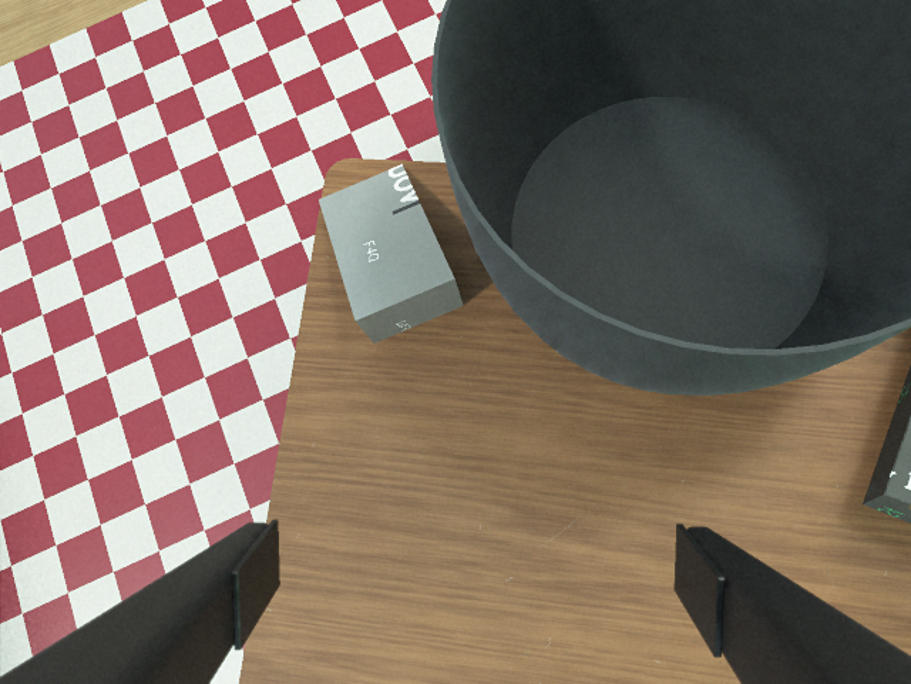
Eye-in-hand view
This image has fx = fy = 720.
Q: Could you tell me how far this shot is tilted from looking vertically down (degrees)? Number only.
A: 17
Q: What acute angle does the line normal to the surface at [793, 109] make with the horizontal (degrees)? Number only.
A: 20
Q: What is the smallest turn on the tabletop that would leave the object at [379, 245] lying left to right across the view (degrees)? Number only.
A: 68
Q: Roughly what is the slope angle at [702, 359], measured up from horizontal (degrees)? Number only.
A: 90
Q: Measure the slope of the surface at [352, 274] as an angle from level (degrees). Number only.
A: 24
